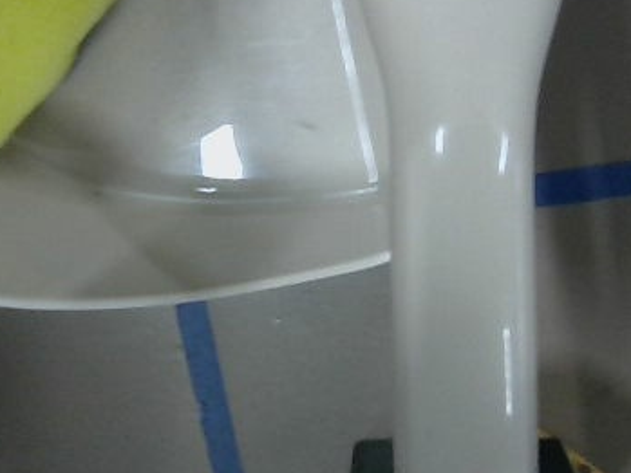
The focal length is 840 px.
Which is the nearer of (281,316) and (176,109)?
(176,109)

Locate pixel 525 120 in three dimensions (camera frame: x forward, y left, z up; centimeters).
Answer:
(13.1, -3.4, 1.9)

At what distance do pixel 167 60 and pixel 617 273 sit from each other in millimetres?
134

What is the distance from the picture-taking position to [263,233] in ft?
0.714

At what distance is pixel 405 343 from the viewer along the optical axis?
5.32 inches

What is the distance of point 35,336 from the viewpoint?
10.49 inches

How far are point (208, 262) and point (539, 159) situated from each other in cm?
9.1

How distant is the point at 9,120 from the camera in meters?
0.197

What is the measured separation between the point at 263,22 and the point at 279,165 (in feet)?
0.122

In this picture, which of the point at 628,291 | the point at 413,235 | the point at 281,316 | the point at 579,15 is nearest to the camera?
the point at 413,235

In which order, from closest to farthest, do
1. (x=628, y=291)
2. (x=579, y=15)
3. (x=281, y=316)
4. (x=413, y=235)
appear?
(x=413, y=235) < (x=579, y=15) < (x=628, y=291) < (x=281, y=316)

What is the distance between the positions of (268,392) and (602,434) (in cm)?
10.2

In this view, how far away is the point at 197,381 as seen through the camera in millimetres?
263

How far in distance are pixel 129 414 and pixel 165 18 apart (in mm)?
128

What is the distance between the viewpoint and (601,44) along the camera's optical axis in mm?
206

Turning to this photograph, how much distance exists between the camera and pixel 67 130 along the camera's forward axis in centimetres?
22.7

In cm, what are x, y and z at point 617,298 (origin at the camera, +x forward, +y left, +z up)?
(23.1, -8.5, -1.8)

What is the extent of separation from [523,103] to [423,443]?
57 mm

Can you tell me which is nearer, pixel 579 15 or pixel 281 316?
pixel 579 15

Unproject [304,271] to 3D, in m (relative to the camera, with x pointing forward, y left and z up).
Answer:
(0.209, 0.003, -0.009)

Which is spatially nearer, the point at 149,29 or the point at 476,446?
the point at 476,446

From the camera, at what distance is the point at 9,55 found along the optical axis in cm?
18.8

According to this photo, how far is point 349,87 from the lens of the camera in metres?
0.210
